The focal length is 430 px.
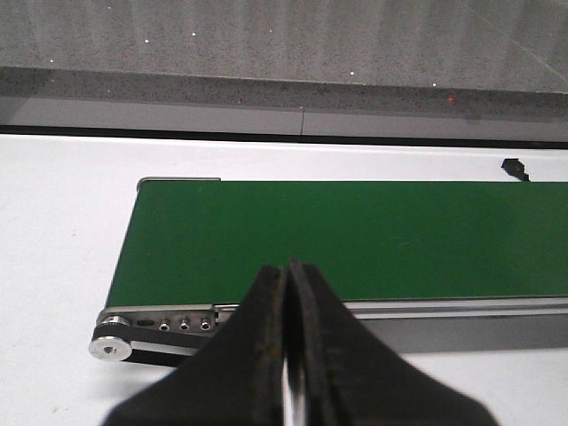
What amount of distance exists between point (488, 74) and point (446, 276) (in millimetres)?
392

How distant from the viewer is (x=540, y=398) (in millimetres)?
349

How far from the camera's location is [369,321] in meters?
0.390

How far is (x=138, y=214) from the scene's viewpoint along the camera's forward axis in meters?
0.387

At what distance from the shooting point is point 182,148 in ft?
1.961

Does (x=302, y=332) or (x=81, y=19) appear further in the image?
(x=81, y=19)

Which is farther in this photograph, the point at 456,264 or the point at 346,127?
the point at 346,127

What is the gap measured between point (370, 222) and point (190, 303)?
17.8 cm

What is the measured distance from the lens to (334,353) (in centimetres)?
7.4

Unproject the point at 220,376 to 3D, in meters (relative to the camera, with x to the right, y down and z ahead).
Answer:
(-0.010, 0.028, 0.067)

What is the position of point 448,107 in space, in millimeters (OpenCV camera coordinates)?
(226, -118, 605)

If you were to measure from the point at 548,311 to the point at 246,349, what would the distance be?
0.359 metres

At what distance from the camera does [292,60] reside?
2.034 feet

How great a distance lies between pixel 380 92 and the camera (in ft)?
1.918

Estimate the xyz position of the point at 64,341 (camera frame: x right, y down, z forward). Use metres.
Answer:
(-0.181, 0.122, 0.361)

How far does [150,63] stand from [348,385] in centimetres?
57.9

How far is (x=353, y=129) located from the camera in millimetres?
627

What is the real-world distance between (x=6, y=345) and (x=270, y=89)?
399 mm

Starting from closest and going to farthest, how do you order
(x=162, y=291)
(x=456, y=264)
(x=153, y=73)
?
1. (x=162, y=291)
2. (x=456, y=264)
3. (x=153, y=73)

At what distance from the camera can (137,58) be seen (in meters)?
0.585

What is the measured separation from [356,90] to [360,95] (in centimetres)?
1.1

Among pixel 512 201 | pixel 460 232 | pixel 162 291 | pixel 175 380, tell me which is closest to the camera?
pixel 175 380

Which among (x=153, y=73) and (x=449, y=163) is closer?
(x=153, y=73)
